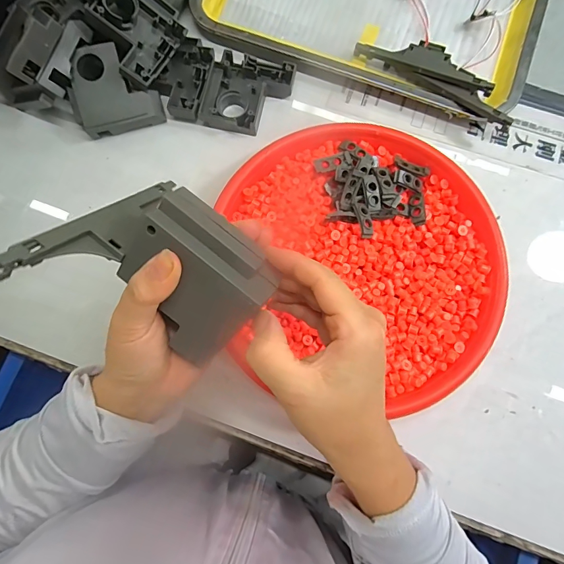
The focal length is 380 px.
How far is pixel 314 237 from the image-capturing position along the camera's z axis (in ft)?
1.095

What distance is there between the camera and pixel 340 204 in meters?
0.332

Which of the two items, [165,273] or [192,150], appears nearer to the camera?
[165,273]

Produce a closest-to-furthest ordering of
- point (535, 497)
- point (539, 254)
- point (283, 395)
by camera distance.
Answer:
point (283, 395) < point (535, 497) < point (539, 254)

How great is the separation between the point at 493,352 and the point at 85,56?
18.22 inches

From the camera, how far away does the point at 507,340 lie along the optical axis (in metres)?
0.346

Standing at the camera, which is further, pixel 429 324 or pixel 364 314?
pixel 429 324

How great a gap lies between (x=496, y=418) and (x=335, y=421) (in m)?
0.217

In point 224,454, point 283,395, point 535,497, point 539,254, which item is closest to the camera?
point 283,395

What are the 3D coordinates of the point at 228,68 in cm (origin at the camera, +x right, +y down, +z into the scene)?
(-5.4, -21.6, 37.7)

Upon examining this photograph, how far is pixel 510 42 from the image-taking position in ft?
1.274

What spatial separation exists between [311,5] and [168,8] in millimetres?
154

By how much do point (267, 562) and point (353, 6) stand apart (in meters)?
0.503

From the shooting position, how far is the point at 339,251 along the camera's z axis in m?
0.328

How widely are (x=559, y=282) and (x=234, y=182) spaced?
0.313 meters

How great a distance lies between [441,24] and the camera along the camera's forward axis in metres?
0.396

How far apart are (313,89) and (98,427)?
14.02 inches

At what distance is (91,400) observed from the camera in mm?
242

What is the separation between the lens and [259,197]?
34.6 cm

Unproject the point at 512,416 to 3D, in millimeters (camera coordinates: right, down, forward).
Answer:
(200, 116, 332)

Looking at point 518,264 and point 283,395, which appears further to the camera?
point 518,264

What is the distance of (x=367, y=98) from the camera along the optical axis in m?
0.387

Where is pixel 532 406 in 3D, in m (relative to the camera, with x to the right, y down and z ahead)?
(0.218, 0.108, 0.333)
